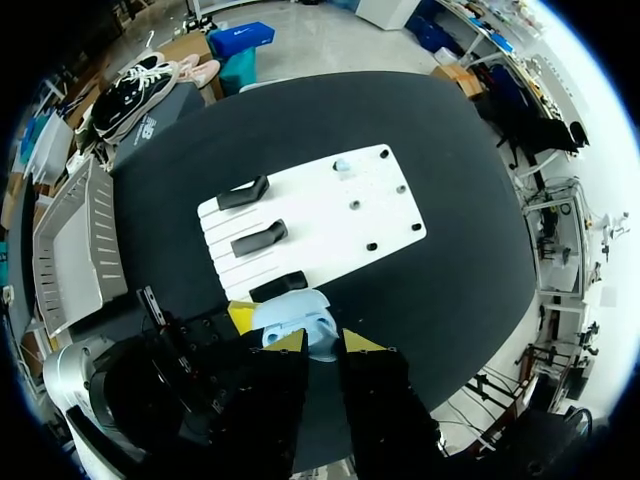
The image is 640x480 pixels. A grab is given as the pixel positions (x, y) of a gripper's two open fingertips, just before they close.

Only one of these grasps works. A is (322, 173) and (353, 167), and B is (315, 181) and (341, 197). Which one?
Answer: A

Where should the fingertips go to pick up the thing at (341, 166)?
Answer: [[326, 163], [352, 178]]

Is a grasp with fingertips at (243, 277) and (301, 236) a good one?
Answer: No

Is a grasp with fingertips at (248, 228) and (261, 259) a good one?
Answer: Yes

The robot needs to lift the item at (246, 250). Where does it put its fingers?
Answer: [[254, 224], [267, 256]]

